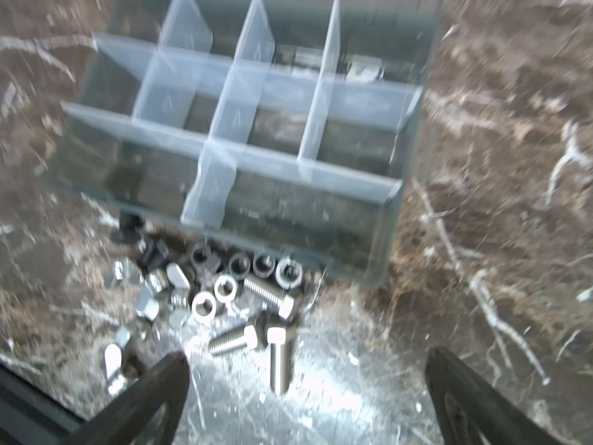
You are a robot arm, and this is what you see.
The distance from the camera to point (46, 347) is 26 cm.
As the crow flies, point (340, 115) to point (29, 419) is 40 cm.
The nearer to the camera, of point (124, 316) and point (516, 410), is point (516, 410).
Judging by eye, point (29, 419) is 25 cm from the camera.
Point (445, 392) appears at a camera distance of 8 cm.
